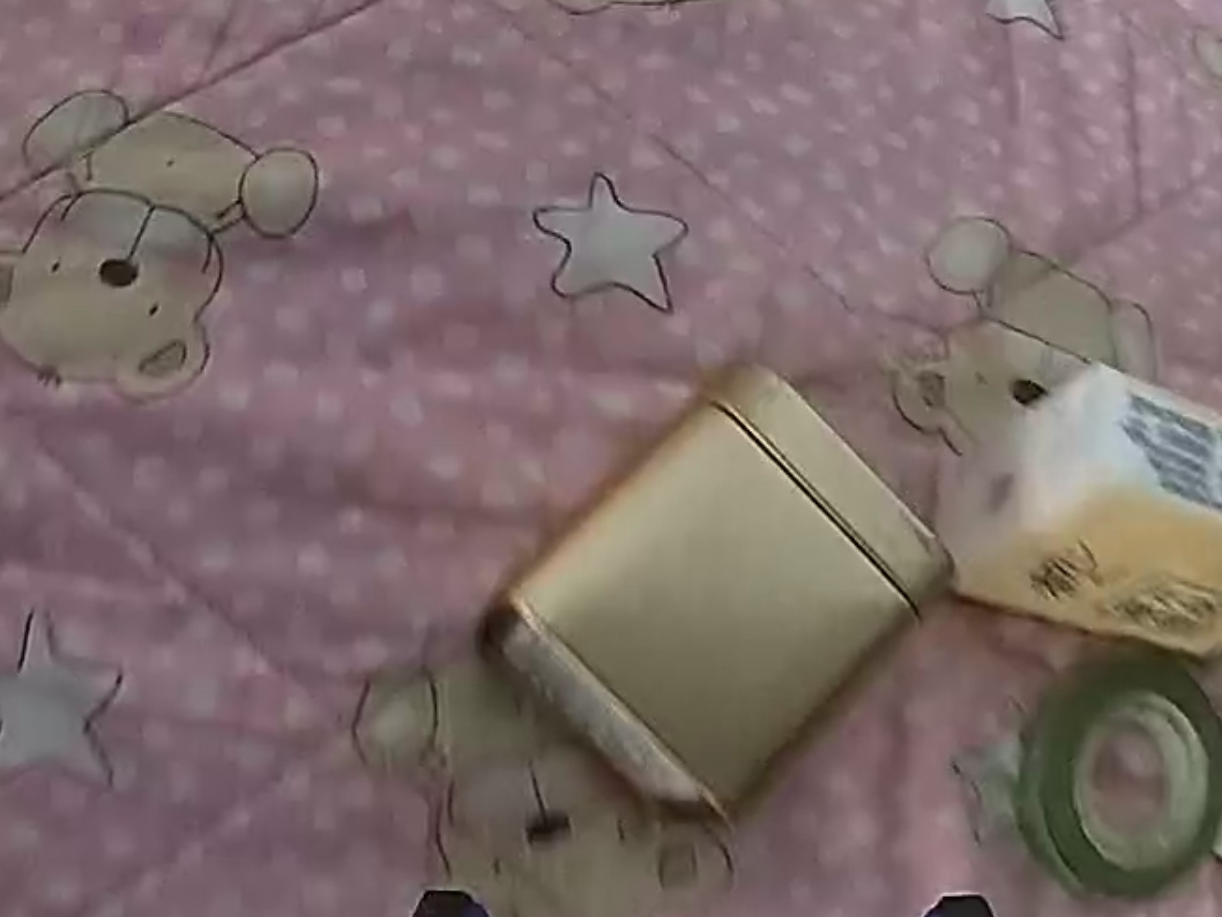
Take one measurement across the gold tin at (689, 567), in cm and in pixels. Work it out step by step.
Real size ≈ 4.2 cm
Endpoints: (610, 487), (827, 707)
Apparent size = √((827 - 610)² + (707 - 487)²) = 309 px
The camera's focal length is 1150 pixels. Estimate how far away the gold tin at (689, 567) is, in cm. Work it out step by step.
Depth = focal length · real size / apparent size = 1150 · 4.2 / 309 = 15.6 cm
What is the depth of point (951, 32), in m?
0.23
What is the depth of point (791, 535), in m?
0.16
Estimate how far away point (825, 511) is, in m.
0.16
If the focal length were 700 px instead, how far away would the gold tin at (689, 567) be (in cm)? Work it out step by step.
Depth = focal length · real size / apparent size = 700 · 4.2 / 309 = 9.5 cm
